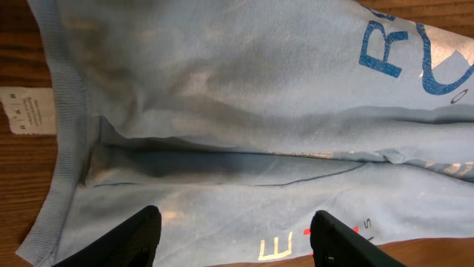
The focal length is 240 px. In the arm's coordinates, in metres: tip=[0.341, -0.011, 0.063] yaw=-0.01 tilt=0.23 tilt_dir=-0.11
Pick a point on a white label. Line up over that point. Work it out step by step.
White label: at (27, 110)
Where the gripper would land: (214, 143)
Error right in the image ≈ -0.098 m
Error up in the image ≈ 0.026 m
Image right, in the arm's axes = (cos(yaw), sin(yaw)) = (cos(-0.01), sin(-0.01)) = (1.000, -0.010)
Image up, in the arm's axes = (-sin(yaw), cos(yaw)) = (0.010, 1.000)
Move = error right * image right + error up * image up = -0.098 * (1.000, -0.010) + 0.026 * (0.010, 1.000) = (-0.098, 0.027) m
Goal = tip + move = (0.341, -0.011) + (-0.098, 0.027) = (0.243, 0.016) m
Distance to move = sqrt((-0.098)^2 + 0.027^2) = 0.102 m
Lined up already (within 0.02 m)? 0.102 >= 0.02, so no
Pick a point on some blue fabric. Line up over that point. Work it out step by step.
Blue fabric: at (244, 111)
Where the gripper would land: (214, 143)
Error right in the image ≈ 0.018 m
Error up in the image ≈ 0.021 m
Image right, in the arm's axes = (cos(yaw), sin(yaw)) = (cos(-0.01), sin(-0.01)) = (1.000, -0.010)
Image up, in the arm's axes = (-sin(yaw), cos(yaw)) = (0.010, 1.000)
Move = error right * image right + error up * image up = 0.018 * (1.000, -0.010) + 0.021 * (0.010, 1.000) = (0.018, 0.021) m
Goal = tip + move = (0.341, -0.011) + (0.018, 0.021) = (0.359, 0.010) m
Distance to move = sqrt(0.018^2 + 0.021^2) = 0.028 m
Lined up already (within 0.02 m)? 0.028 >= 0.02, so no
